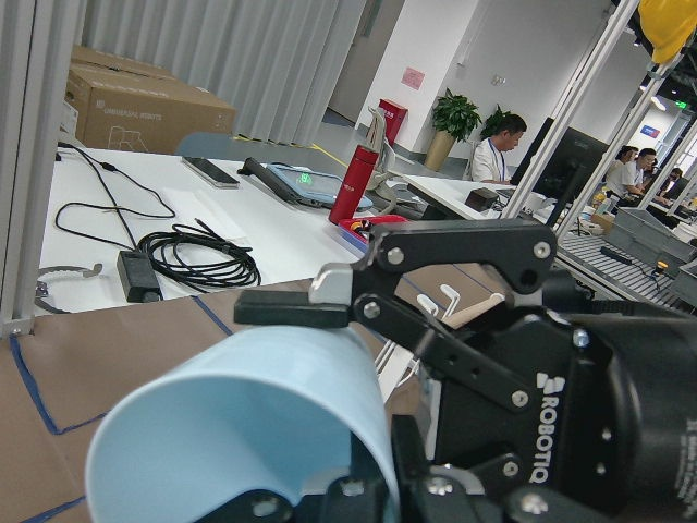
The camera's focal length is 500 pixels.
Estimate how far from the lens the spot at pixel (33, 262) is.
49.3 cm
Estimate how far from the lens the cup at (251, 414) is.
18.1 cm
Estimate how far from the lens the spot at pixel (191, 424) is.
16.6 cm
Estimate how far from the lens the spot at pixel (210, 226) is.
109.2 cm
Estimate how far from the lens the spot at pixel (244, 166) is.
146.0 cm
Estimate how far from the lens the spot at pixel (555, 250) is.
16.7 cm
